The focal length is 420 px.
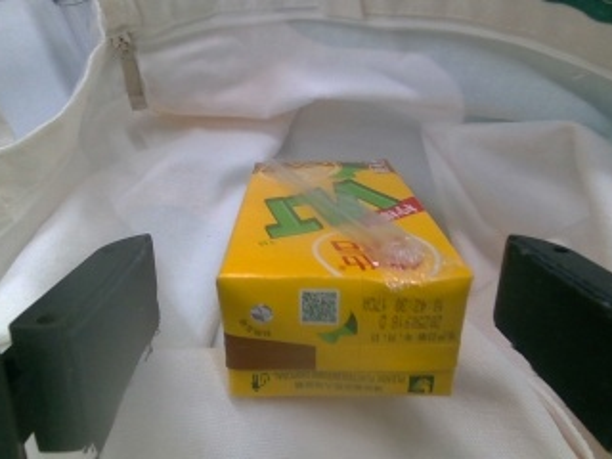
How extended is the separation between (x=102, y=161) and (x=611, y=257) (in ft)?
0.738

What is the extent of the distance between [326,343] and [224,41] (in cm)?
17.5

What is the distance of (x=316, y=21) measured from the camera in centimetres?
20.4

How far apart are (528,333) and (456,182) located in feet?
0.453

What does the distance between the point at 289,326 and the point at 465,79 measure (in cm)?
14.3

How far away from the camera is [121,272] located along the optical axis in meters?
0.080

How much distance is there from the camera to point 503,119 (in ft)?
0.611

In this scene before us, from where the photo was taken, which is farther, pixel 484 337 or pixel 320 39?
pixel 320 39

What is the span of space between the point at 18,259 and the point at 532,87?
21.0cm

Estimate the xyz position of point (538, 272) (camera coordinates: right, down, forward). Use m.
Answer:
(0.047, 0.009, 0.085)

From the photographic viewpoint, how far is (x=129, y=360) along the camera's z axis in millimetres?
83

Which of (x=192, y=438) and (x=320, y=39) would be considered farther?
(x=320, y=39)

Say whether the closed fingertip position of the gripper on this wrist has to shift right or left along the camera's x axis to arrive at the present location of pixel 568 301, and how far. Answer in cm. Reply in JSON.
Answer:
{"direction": "right", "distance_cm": 4.4}

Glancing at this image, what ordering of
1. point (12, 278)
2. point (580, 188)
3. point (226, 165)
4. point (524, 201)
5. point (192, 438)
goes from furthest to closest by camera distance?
point (226, 165)
point (524, 201)
point (580, 188)
point (12, 278)
point (192, 438)

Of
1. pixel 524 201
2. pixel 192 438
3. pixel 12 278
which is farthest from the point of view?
pixel 524 201

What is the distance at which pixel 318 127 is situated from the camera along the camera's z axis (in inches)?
9.40

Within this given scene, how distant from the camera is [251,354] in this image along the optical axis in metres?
0.104

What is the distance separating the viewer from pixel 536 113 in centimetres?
17.7

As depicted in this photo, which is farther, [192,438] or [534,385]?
[534,385]

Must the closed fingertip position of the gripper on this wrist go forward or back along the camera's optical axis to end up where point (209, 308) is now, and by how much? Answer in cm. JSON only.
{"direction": "forward", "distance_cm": 6.8}

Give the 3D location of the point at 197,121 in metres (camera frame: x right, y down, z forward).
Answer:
(-0.063, -0.063, 0.240)

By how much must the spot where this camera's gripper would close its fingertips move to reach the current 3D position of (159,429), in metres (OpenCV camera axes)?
(-0.045, 0.049, 0.001)

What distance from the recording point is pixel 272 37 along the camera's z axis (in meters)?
0.214

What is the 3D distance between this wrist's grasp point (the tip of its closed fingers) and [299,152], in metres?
0.143

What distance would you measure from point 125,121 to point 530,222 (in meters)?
0.214

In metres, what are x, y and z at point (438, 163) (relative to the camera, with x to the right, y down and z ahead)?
(0.071, -0.035, 0.226)

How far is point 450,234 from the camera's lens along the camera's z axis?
21.1 cm
